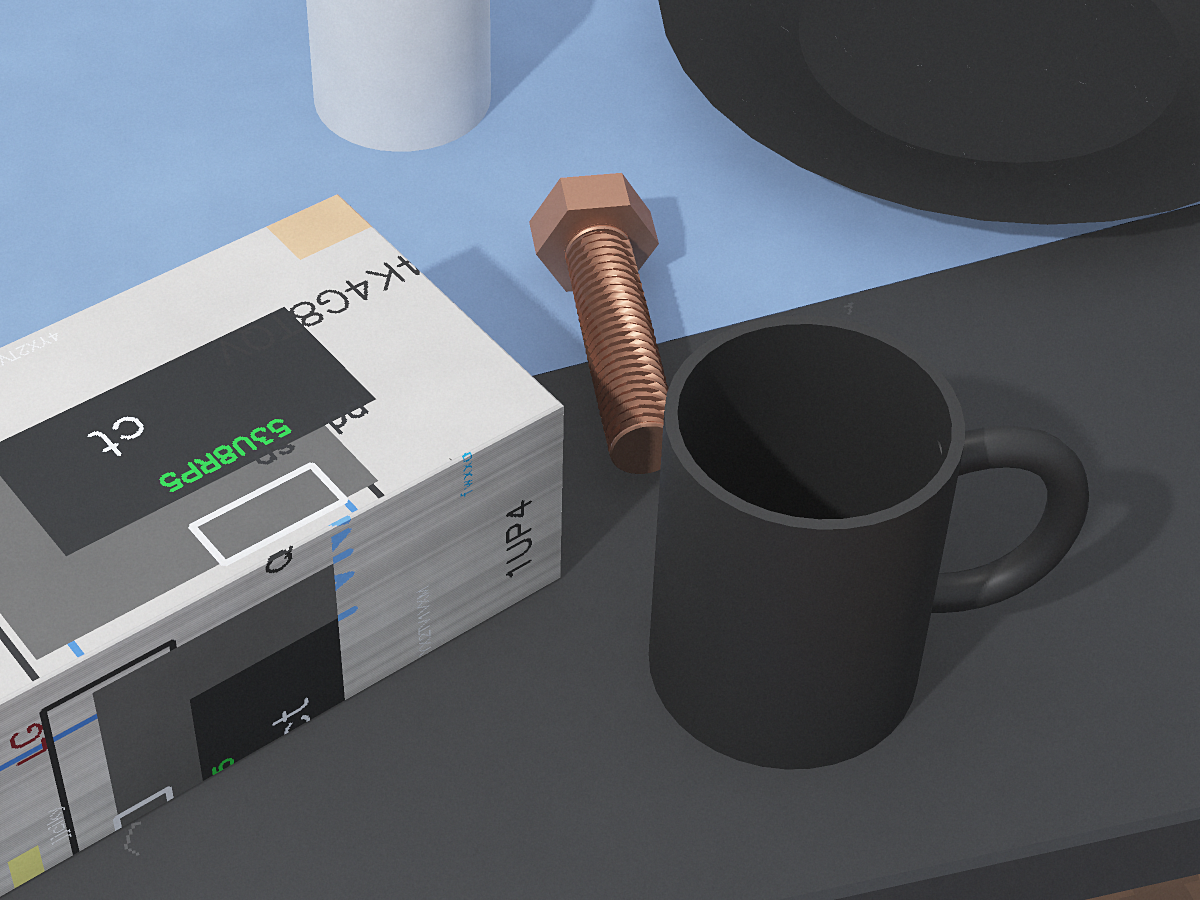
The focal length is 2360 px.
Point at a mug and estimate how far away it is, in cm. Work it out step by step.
Location: (821, 596)
Endpoints: (698, 740), (932, 364)
Apparent span = sqrt((932 - 698)^2 + (740 - 364)^2) = 443 px
True span ≈ 10.9 cm
Distance from the camera = focal length * true span / apparent span = 2360 * 10.9 / 443 = 58.1 cm
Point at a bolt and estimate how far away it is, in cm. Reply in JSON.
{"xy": [610, 304], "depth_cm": 65.3}
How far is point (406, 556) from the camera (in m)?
0.565
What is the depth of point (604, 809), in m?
0.566
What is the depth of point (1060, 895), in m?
0.579
